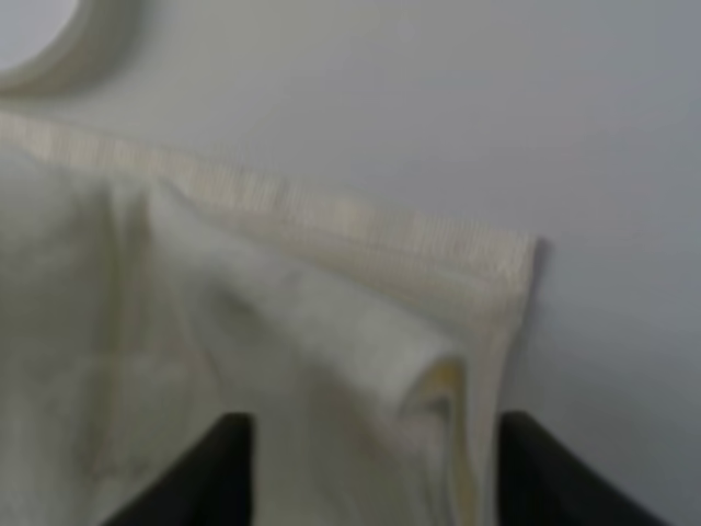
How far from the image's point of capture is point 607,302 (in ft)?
0.644

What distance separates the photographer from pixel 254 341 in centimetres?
19.9

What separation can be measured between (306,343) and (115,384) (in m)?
0.060

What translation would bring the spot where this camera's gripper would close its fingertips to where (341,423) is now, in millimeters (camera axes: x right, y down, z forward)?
(-7, 14, 72)

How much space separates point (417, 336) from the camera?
19.2 cm

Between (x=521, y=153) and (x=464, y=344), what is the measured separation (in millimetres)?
63

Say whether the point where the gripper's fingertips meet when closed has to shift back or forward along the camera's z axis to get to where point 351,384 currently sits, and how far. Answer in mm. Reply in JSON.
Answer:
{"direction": "forward", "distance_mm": 70}

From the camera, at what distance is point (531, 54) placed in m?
0.216

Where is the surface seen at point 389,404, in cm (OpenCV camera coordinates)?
(1.1, 3.9, 18.6)

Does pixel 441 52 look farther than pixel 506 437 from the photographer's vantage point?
Yes

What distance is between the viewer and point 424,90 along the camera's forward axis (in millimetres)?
214

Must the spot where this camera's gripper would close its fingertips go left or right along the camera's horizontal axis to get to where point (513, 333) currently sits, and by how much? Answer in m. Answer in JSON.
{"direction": "right", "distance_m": 0.043}

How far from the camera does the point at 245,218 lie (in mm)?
204

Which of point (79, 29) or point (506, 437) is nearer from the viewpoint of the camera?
point (506, 437)

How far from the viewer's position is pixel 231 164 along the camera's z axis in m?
0.209

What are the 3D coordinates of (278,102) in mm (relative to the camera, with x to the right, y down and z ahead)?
(-23, -53, 214)

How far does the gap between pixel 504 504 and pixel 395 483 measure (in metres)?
0.077

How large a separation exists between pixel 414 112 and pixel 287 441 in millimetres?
109

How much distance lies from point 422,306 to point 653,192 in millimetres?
80

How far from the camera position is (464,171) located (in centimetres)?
20.7

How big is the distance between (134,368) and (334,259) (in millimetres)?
70

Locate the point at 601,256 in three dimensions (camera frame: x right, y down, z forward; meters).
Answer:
(0.076, -0.003, 0.199)

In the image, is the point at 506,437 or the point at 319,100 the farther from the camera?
the point at 319,100

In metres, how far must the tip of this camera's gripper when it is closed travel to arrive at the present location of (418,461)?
0.071

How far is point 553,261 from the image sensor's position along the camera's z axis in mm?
199
